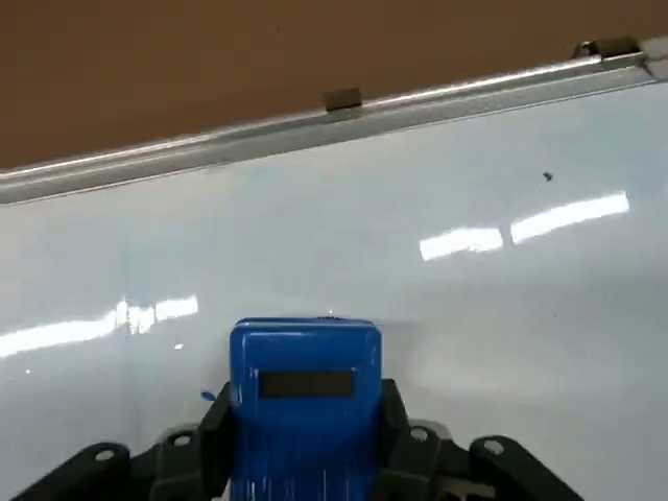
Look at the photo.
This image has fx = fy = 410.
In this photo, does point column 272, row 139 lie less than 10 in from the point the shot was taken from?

Yep.

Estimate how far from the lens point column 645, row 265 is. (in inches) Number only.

6.5

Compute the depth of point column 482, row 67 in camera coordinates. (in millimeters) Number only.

192

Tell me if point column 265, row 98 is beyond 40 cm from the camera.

Nope.

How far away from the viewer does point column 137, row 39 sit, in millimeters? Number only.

203

